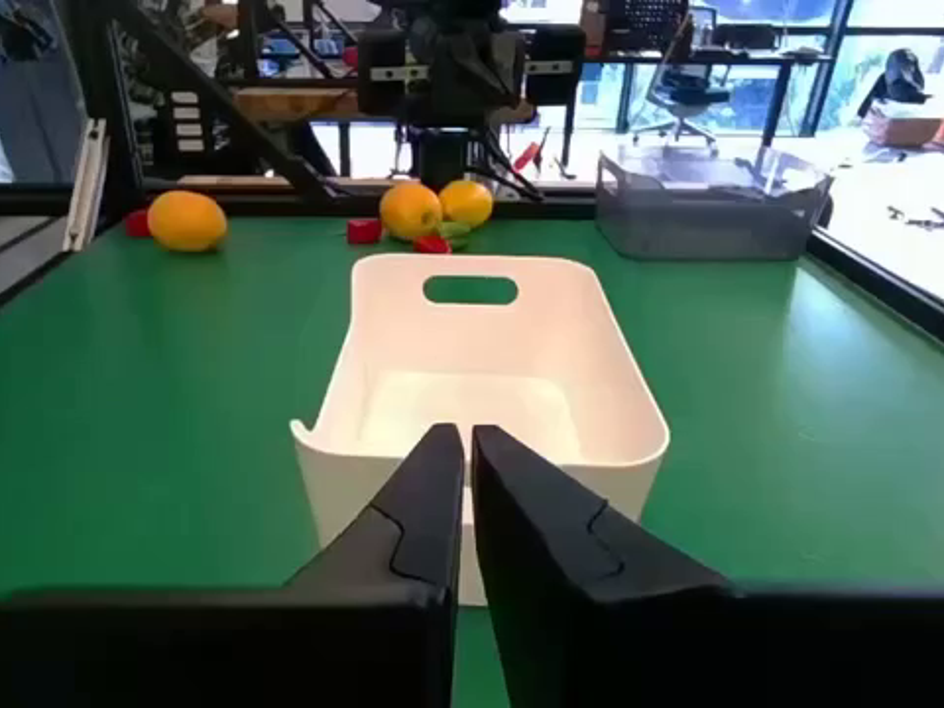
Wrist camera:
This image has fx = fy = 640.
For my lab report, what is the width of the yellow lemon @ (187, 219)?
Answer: about 7 cm
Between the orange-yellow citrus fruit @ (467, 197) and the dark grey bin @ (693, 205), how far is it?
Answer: about 21 cm
